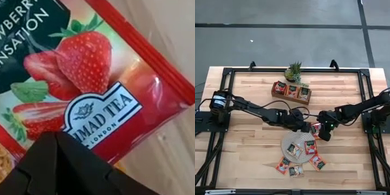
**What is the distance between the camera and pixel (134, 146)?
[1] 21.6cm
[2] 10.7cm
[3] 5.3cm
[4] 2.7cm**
2

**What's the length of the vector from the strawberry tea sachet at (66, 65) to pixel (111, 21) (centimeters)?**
2.2cm.

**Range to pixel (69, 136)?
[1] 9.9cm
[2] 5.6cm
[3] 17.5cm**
1

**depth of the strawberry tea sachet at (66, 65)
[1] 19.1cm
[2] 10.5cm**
2

